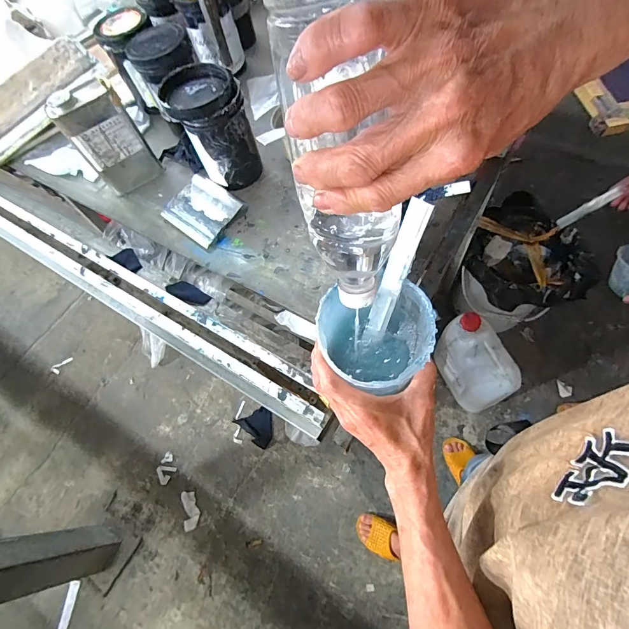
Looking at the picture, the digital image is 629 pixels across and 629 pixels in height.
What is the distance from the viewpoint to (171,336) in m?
0.538

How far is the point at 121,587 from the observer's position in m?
1.048

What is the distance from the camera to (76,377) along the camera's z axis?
1.330 meters

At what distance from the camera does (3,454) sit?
4.012 ft

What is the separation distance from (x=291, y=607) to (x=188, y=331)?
3.106ft

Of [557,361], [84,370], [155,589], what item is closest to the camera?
[155,589]

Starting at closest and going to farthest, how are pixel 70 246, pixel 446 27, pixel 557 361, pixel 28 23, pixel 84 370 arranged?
1. pixel 446 27
2. pixel 70 246
3. pixel 28 23
4. pixel 557 361
5. pixel 84 370

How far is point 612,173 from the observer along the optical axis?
4.684ft

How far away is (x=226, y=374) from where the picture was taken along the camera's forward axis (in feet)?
1.664

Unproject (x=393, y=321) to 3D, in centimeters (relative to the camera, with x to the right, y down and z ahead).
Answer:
(8.2, 0.7, 37.5)

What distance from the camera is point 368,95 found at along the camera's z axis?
152mm

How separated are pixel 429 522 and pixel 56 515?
1.322m

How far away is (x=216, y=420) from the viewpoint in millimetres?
1243

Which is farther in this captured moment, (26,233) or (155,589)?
(155,589)

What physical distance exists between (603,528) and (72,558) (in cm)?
117.7

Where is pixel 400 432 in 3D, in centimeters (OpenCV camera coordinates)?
(7.7, 10.6, 32.4)

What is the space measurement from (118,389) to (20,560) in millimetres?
603

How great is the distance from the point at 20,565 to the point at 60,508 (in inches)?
16.82

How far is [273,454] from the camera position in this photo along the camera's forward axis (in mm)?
1182

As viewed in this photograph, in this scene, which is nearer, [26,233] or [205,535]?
[26,233]

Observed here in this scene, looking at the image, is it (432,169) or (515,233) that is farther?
(515,233)

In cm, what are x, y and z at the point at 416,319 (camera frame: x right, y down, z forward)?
(10.3, 0.5, 36.3)

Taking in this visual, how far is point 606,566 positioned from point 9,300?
1.895 metres
